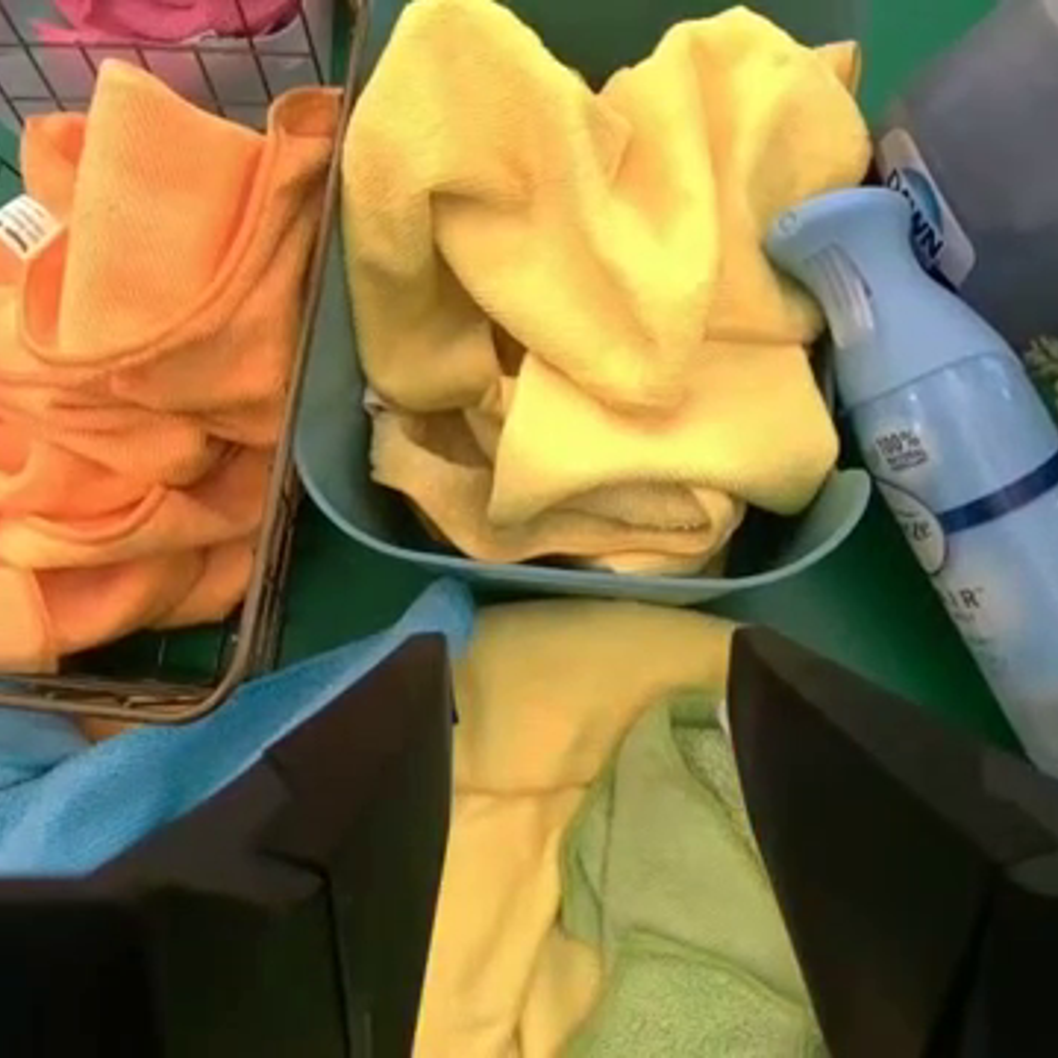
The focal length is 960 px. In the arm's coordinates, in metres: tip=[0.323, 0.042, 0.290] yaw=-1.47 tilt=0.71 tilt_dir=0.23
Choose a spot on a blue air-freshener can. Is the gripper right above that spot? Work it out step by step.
Blue air-freshener can: at (968, 504)
Spot straight below the gripper: (597, 815)
Error right in the image ≈ 0.127 m
Error up in the image ≈ 0.096 m
Image right, in the arm's axes = (cos(yaw), sin(yaw)) = (cos(-1.47), sin(-1.47)) = (0.101, -0.995)
Image up, in the arm's axes = (-sin(yaw), cos(yaw)) = (0.995, 0.101)
Move = error right × image right + error up × image up = 0.127 × (0.101, -0.995) + 0.096 × (0.995, 0.101) = (0.108, -0.117) m
Goal = tip + move = (0.323, 0.042) + (0.108, -0.117) = (0.431, -0.075) m
Distance to move = √(0.108² + (-0.117)²) = 0.159 m
Lined up (within 0.02 m)? 0.159 ≥ 0.02, so no
